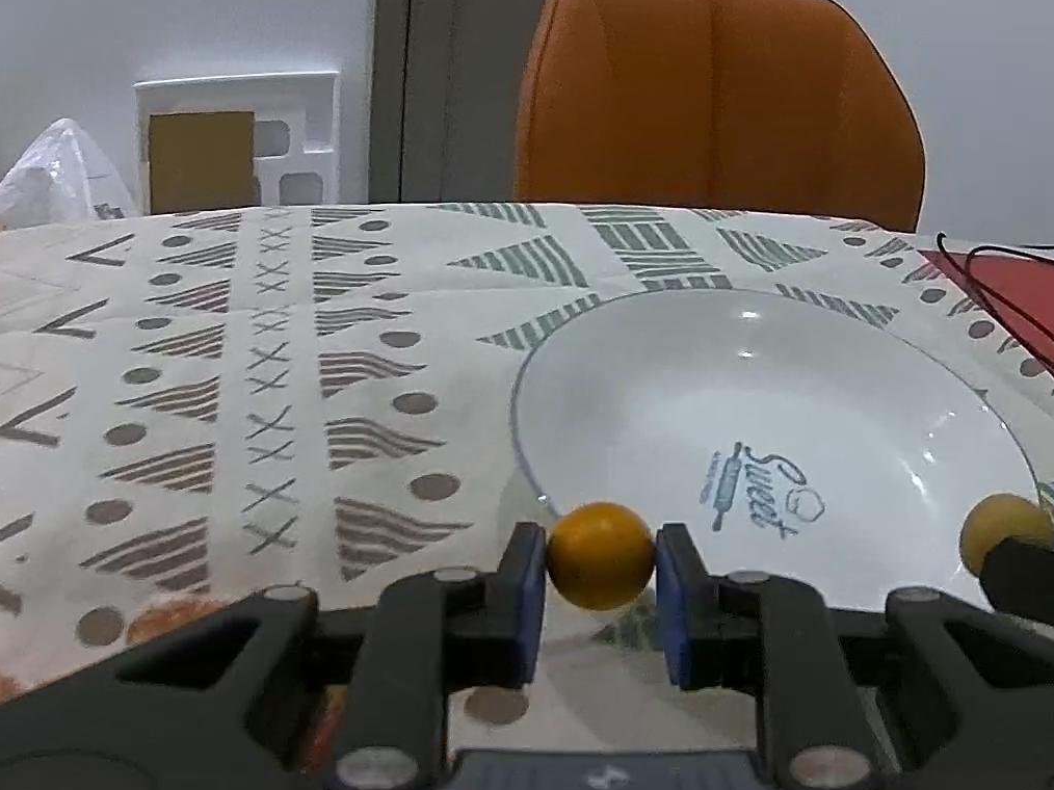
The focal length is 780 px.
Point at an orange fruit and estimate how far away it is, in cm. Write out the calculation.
Position in the image: (599, 557)
Edge pixels: (600, 502), (600, 610)
Span in pixels = 610 - 502 = 108 px
Physical span ≈ 2.1 cm
Distance from the camera = focal length × physical span / span in pixels = 780 × 2.1 / 108 = 15.2 cm
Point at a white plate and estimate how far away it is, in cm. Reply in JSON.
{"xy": [818, 450], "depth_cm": 32.6}
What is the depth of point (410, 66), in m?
1.545
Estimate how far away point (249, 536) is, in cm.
23.8
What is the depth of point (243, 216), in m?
0.454
